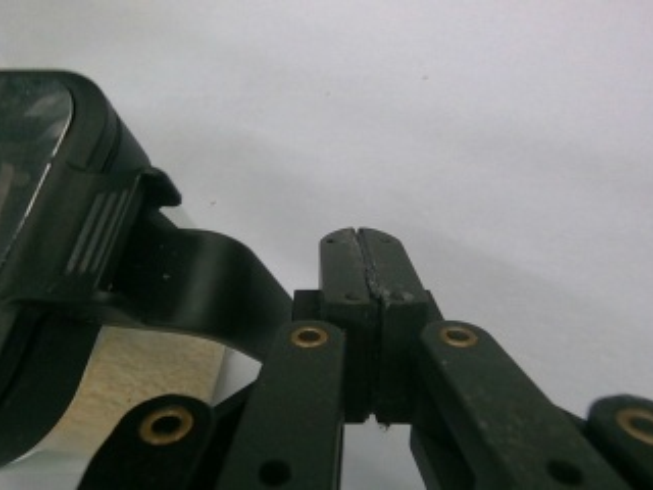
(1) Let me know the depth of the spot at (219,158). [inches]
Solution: 7.4 inches
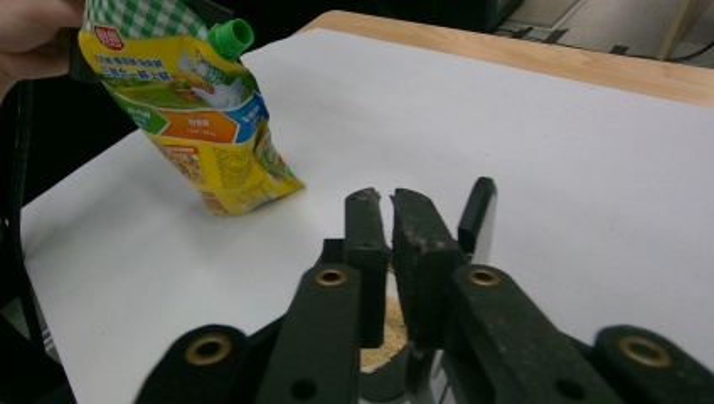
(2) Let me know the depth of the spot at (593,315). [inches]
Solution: 8.9 inches
